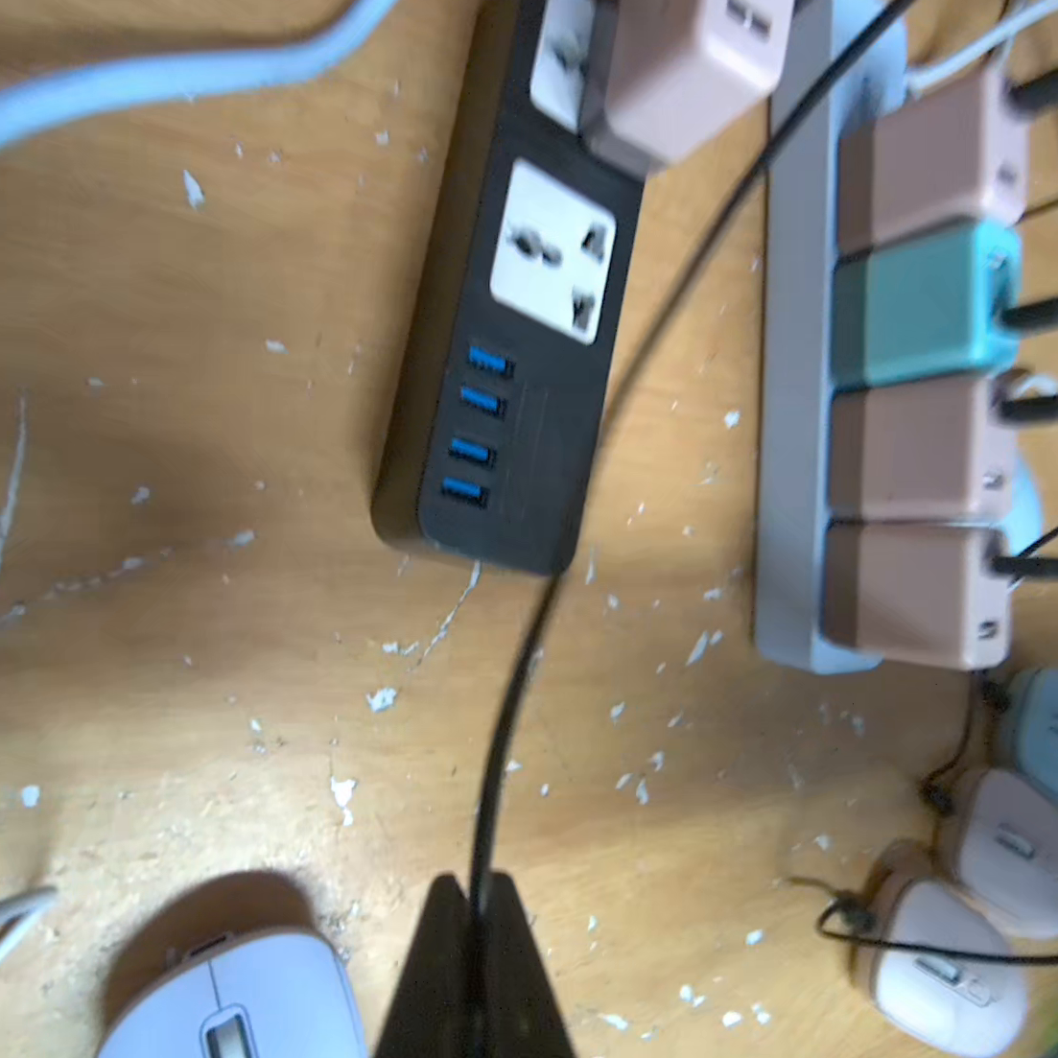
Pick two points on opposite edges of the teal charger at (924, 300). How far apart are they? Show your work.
Actual span ≈ 4.1 cm
Edge pixels: (916, 238), (935, 375)
Apparent span = √((935 - 916)² + (375 - 238)²) = 138 px
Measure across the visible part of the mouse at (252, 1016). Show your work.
Actual span ≈ 5.5 cm
Edge pixels: (119, 1016), (359, 1016)
Apparent span = 359 - 119 = 240 px
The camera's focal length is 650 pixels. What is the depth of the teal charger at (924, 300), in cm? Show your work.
Distance from the camera = focal length × actual span / apparent span = 650 × 4.1 / 138 = 19.3 cm
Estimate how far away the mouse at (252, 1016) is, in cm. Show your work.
Distance from the camera = focal length × actual span / apparent span = 650 × 5.5 / 240 = 14.9 cm
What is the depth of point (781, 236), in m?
0.240
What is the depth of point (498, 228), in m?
0.161
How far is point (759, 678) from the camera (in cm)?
25.6
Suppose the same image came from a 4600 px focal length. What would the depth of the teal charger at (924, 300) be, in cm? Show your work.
Distance from the camera = focal length × actual span / apparent span = 4600 × 4.1 / 138 = 136.7 cm
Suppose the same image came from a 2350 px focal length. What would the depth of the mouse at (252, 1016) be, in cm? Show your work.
Distance from the camera = focal length × actual span / apparent span = 2350 × 5.5 / 240 = 53.9 cm
